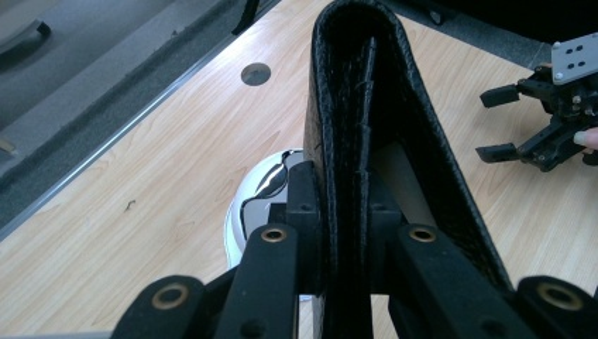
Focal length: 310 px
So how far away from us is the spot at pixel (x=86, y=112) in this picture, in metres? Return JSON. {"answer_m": 1.132}
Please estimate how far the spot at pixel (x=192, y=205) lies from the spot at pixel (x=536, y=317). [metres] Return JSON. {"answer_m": 0.386}
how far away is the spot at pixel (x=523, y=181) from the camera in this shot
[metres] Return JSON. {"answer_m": 0.383}
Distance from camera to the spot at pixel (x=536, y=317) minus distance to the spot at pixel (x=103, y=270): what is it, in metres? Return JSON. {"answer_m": -0.310}
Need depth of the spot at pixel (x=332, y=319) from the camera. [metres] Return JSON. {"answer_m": 0.082}
